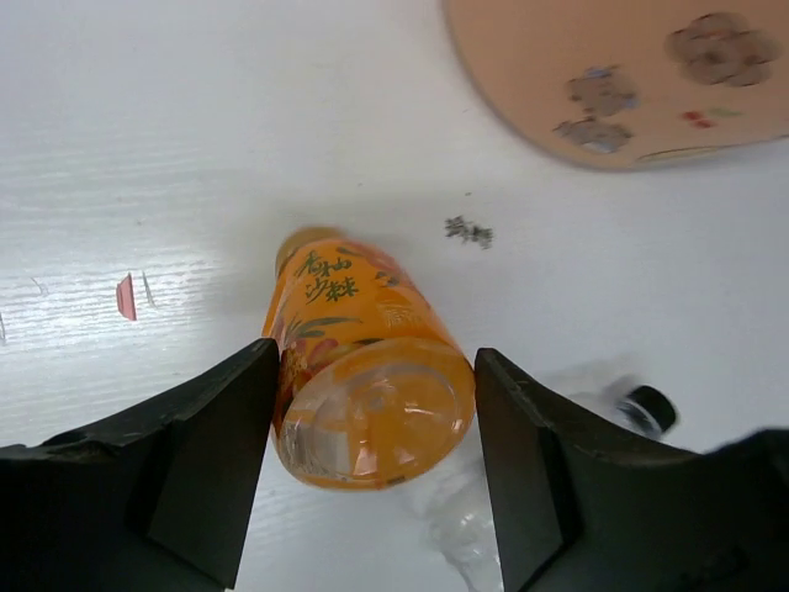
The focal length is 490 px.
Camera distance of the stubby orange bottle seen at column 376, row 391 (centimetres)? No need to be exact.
13 centimetres

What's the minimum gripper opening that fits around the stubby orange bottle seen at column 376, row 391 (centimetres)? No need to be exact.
5 centimetres

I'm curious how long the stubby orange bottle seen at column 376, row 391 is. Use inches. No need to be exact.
3 inches

